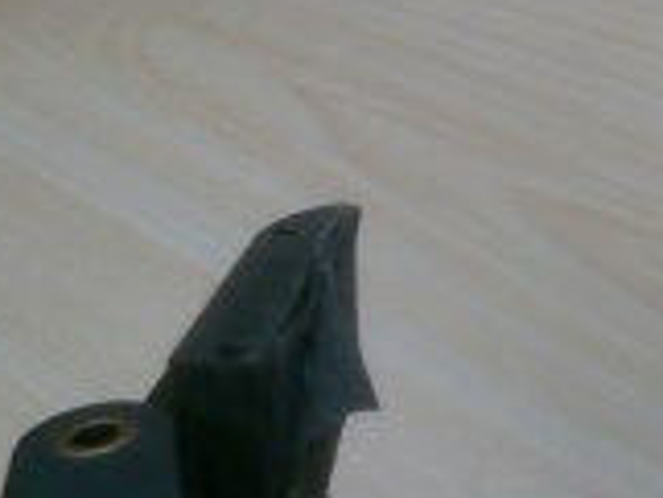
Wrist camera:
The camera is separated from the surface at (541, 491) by 7.5 inches.
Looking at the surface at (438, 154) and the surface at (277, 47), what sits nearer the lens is the surface at (438, 154).
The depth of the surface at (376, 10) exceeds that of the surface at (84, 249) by 1.7 inches.
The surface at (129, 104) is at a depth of 11.9 inches.
